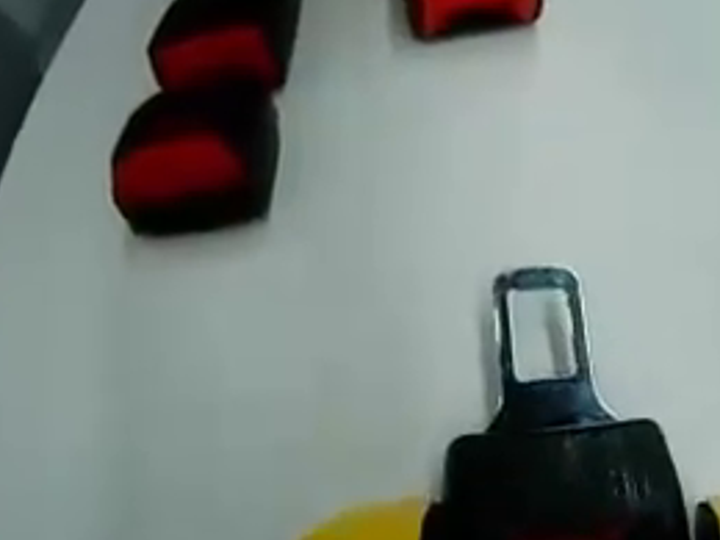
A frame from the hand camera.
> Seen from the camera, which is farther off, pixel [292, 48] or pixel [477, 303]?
Pixel [292, 48]
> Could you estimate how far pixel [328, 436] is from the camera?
151 millimetres
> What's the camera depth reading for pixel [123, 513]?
153 millimetres
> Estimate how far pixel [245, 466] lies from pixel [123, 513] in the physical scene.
44 millimetres
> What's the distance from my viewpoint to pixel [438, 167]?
187 millimetres
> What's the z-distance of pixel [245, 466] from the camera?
152 millimetres
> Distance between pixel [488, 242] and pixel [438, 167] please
33 millimetres
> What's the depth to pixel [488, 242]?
169 millimetres
